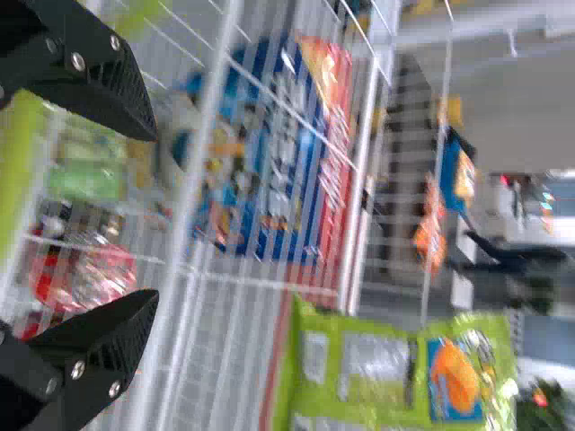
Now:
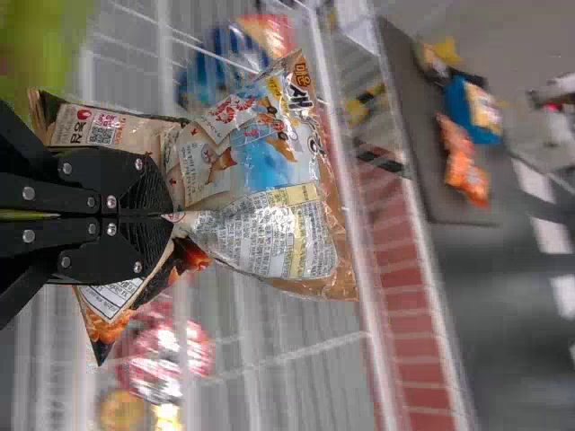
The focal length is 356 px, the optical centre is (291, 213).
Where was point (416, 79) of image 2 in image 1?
[421, 131]
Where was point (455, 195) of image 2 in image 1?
[415, 256]
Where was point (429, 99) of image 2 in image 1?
[425, 154]
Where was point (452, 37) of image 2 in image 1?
[464, 99]
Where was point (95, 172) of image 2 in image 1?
moved
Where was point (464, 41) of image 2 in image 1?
[473, 109]
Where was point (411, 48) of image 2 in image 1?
[428, 97]
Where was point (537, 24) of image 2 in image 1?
[538, 122]
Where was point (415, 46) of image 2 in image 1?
[431, 97]
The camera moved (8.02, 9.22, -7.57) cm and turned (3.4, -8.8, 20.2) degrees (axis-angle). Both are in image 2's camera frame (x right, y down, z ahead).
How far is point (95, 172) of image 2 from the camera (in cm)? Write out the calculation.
In image 1: it moved, so can't triangulate
Depth by eye: about 12.5 cm
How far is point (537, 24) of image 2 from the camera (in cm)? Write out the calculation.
In image 1: (538, 122)
Lens distortion: small
Corrected for the turn = (538, 122) rotated by (-3.4, 8.8, -20.2) degrees = (571, 37)
Shift in x = 571 - 537 = 34 px
Pixels from centre = 571 - 291 = 280 px
Depth = (focal length * move right - pixels from centre * move ahead) / shift = (356 * 8.02 - 280 * (-7.57)) / 34 = (2855.12 - (-2119.6)) / 34 = 4974.72 / 34 = 146.3 cm
